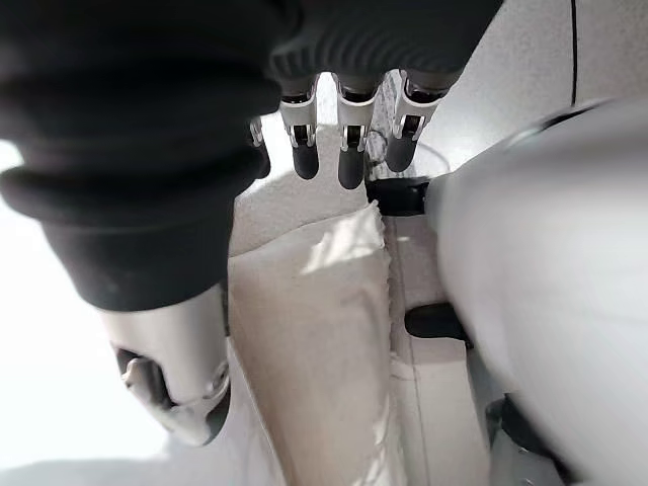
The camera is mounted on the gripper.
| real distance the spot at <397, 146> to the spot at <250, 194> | 15.2 inches |
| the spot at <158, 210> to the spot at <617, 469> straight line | 10.0 inches |
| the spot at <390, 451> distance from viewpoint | 20.1 inches |
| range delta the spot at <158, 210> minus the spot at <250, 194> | -17.5 inches |
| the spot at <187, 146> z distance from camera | 2.5 inches |
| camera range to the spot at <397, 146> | 6.0 inches |
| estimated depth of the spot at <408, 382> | 27.2 inches |
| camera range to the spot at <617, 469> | 6.6 inches |
